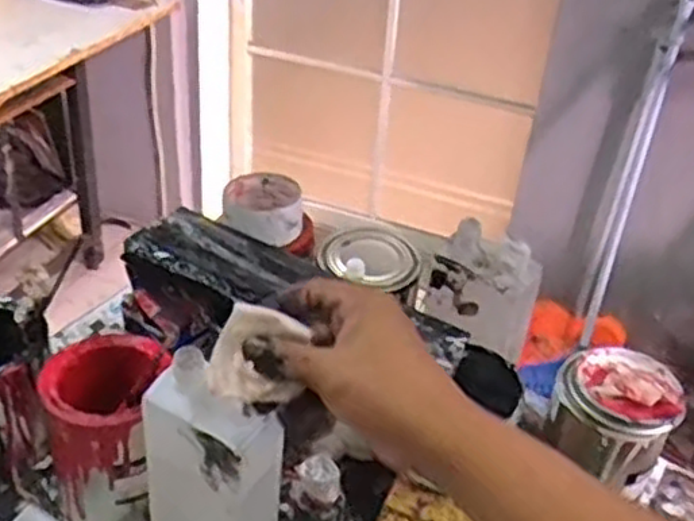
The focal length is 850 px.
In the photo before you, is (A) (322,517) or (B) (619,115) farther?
(B) (619,115)

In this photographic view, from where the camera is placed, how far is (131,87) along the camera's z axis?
7.583 ft

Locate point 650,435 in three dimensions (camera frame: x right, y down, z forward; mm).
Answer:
(265, 153, 732)

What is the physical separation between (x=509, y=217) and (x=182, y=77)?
100.1 centimetres

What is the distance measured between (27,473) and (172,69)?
1.72 meters

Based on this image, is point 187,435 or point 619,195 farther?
point 619,195

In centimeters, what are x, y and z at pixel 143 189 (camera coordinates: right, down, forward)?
(-59.5, -20.8, 249.9)

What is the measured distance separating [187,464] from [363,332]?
25.3 cm

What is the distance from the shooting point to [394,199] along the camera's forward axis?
2.46m

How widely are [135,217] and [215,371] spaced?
2.10 meters

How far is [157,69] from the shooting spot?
2.33 meters

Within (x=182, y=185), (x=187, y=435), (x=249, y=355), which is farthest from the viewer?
(x=182, y=185)

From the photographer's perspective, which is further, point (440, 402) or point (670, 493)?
point (670, 493)

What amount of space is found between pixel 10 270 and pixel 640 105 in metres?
1.83

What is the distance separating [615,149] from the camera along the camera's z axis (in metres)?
2.02

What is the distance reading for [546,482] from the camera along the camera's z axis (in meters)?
0.42

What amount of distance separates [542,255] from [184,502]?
172.1cm

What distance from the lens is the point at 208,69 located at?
2465 millimetres

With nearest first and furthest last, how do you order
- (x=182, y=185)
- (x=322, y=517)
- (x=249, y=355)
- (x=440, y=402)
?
(x=440, y=402) → (x=249, y=355) → (x=322, y=517) → (x=182, y=185)

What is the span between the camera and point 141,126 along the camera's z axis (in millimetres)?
2400

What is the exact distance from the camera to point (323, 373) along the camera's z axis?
46.9 centimetres

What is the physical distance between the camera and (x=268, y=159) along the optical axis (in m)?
2.61

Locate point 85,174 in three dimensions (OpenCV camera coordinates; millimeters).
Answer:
(-725, -238, 2374)
